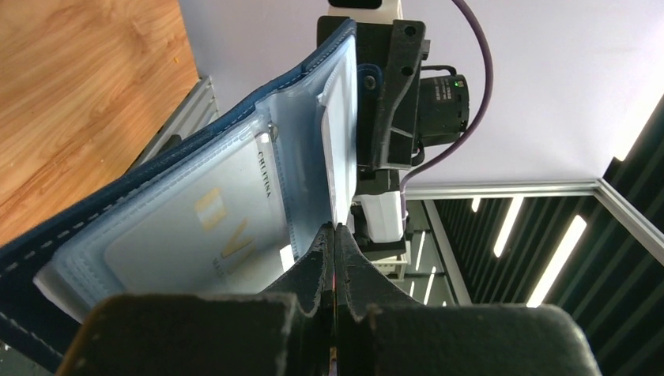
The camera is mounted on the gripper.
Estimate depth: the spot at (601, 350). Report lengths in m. Roughly 2.292 meters.
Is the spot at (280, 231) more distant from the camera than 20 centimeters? No.
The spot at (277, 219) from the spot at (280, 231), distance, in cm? approx 0.7 centimeters
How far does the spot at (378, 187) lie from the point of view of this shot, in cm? The spot at (378, 187) sits about 39.0 centimeters away.
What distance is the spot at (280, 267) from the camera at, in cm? The spot at (280, 267) sits about 16.0 centimeters away.
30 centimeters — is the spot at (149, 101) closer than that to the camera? No.
